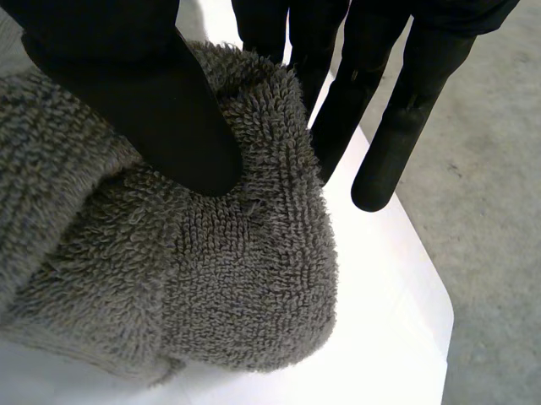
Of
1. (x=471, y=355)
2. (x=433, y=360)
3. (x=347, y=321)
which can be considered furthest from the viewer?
(x=471, y=355)

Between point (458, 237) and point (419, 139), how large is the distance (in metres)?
0.187

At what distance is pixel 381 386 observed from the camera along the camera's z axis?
0.315m

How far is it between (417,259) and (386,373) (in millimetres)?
270

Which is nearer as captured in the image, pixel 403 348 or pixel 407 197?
pixel 403 348

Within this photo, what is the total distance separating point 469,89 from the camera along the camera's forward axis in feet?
1.741

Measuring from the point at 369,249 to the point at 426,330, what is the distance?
156 mm

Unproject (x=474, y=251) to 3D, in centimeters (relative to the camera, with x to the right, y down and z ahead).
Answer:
(36.2, 9.0, 57.7)

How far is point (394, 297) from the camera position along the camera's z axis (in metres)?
0.423

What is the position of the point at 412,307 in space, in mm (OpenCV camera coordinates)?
(198, 148, 454)

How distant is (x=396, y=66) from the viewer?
22.87 inches

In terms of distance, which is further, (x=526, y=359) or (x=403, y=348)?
(x=526, y=359)

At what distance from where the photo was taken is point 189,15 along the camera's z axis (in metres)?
0.338

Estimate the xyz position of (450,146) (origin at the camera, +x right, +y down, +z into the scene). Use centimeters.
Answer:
(31.1, -9.1, 56.4)

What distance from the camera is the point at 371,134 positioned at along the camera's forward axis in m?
0.631

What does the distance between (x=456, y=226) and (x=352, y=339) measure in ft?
1.255

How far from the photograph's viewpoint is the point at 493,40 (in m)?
0.501

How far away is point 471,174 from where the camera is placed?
55.5 centimetres

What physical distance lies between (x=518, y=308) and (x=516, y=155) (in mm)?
260

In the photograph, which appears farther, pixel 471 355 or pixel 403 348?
pixel 471 355

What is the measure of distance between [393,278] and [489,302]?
27.0 centimetres

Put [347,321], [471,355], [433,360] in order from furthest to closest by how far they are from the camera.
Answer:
[471,355] → [433,360] → [347,321]

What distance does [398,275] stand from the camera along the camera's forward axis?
1.516ft
